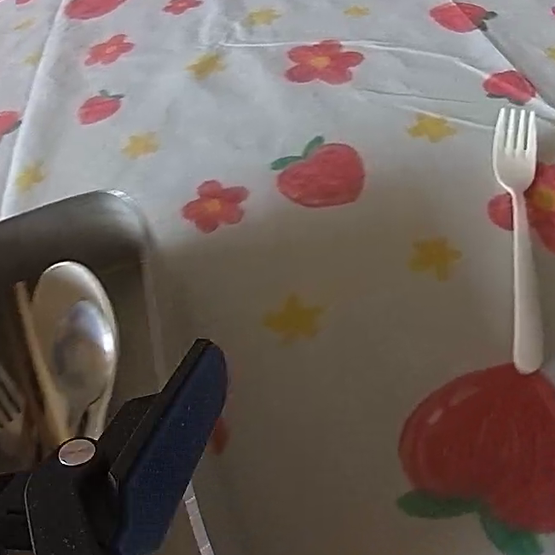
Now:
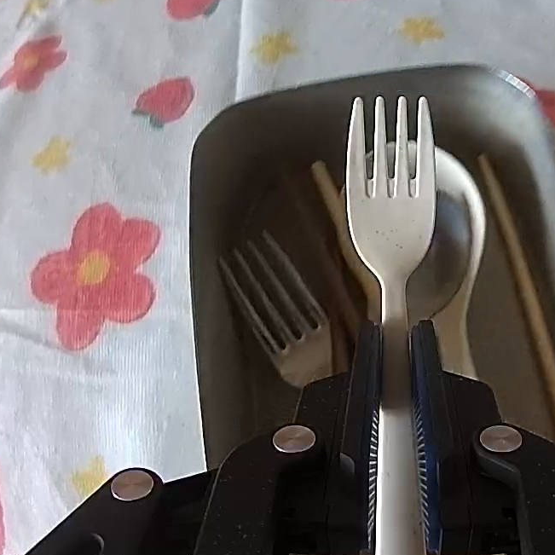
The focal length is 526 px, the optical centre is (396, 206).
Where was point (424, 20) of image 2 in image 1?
[147, 134]
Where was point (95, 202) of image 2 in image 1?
out of view
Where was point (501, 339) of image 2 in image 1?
hidden
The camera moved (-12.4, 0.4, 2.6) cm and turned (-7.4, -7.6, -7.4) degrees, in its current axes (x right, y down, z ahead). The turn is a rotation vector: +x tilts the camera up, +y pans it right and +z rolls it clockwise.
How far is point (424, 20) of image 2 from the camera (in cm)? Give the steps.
Same point in image 1: (147, 134)
Lens distortion: too large to triangulate
Depth ≈ 28.7 cm
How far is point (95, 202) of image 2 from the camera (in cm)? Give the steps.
Same point in image 1: out of view, so can't triangulate
Depth ≈ 22.2 cm
